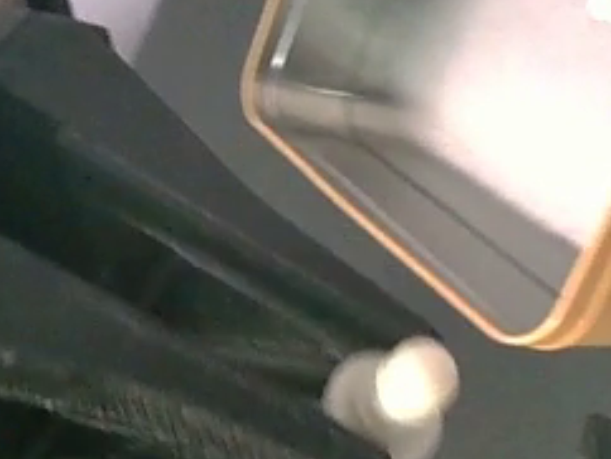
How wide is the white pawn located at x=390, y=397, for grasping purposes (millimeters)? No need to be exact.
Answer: 14mm
